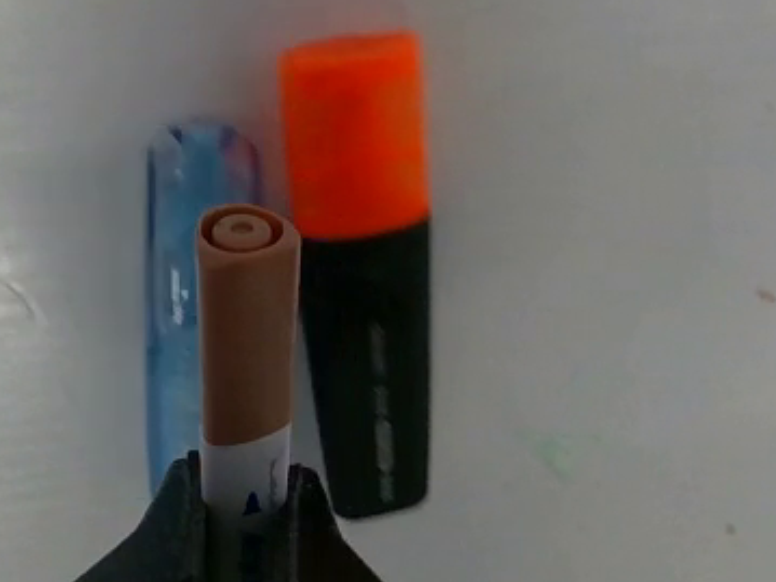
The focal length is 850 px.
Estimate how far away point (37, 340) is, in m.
0.171
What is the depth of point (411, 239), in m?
0.161
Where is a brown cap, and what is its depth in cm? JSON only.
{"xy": [247, 245], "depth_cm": 9.6}
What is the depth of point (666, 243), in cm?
19.0
